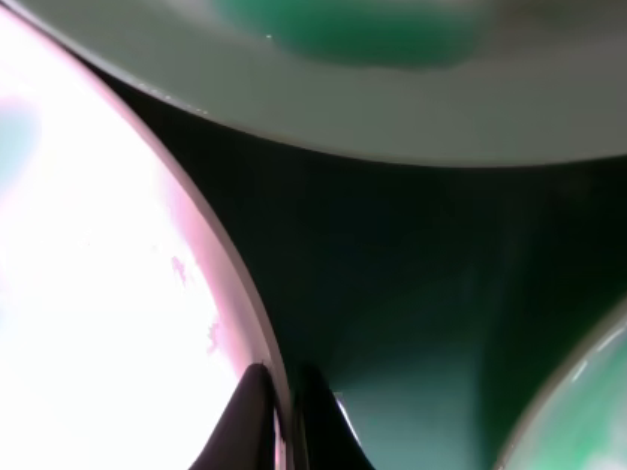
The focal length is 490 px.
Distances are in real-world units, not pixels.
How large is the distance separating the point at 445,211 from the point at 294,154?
2.8cm

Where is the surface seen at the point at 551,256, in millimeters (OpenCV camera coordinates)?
(41, 4, 87)

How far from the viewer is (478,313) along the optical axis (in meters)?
0.09

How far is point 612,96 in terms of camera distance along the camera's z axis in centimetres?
7.2

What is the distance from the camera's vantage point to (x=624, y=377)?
8.8cm

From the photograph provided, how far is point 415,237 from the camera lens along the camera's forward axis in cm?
8.9

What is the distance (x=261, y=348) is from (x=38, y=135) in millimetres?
58

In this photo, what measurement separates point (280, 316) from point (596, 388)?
5.8cm

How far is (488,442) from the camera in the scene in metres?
0.10

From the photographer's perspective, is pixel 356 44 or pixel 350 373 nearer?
pixel 356 44

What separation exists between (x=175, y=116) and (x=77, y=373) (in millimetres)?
60

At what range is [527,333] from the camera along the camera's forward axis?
3.58 inches

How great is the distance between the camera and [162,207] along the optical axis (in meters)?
0.09

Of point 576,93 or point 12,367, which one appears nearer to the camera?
point 576,93

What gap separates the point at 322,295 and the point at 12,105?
69mm

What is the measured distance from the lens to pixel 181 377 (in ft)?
0.32

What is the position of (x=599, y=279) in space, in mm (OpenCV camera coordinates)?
(49, 8, 87)

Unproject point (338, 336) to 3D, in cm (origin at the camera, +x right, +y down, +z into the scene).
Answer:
(0.5, 2.0, 9.7)

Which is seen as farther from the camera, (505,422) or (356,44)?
(505,422)

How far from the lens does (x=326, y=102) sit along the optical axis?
7.6 cm
